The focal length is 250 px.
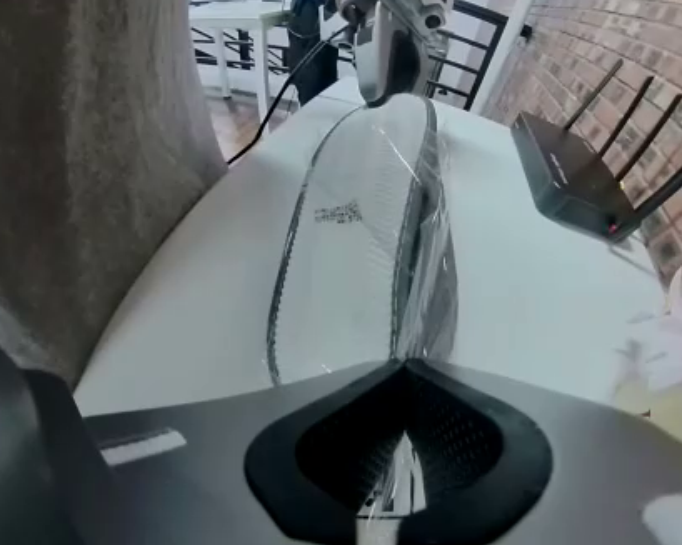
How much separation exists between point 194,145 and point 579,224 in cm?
46.0

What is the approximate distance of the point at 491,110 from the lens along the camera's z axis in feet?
4.184

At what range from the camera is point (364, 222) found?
223mm

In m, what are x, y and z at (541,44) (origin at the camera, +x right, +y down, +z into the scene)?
(0.925, -1.126, 0.657)

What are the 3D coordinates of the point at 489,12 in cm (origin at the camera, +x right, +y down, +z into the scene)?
(76.7, -150.8, 80.5)

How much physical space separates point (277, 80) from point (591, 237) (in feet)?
8.284

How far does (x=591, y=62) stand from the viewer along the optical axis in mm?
342

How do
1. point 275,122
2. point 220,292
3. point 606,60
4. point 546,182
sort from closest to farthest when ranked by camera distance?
1. point 220,292
2. point 546,182
3. point 606,60
4. point 275,122

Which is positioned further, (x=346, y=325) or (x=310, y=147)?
(x=310, y=147)

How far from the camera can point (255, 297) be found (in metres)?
0.192

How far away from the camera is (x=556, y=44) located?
52.7cm

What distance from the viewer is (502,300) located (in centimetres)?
18.9

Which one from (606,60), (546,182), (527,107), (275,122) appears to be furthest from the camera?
(275,122)

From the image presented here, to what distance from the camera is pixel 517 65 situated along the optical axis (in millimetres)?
938

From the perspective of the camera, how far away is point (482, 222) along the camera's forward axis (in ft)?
0.766

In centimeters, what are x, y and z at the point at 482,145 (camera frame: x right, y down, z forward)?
(21.5, -19.7, 31.4)

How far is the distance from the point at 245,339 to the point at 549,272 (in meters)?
0.282

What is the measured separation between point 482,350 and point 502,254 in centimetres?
10.5

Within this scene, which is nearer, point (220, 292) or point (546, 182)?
point (220, 292)

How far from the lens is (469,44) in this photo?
3.447 ft

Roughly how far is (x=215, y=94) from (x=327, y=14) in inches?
94.67

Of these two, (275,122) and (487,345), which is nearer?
(487,345)

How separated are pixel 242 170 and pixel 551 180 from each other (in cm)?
36.2
